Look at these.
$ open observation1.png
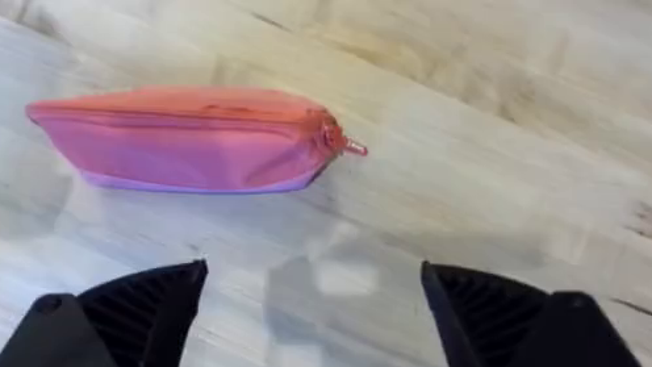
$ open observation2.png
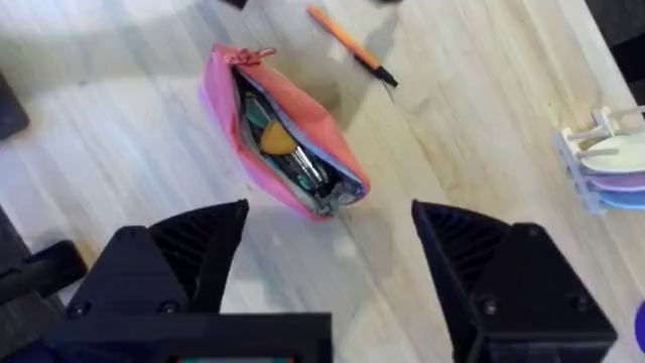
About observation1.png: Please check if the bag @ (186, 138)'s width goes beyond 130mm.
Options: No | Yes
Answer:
No
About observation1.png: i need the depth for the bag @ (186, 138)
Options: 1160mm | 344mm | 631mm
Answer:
344mm
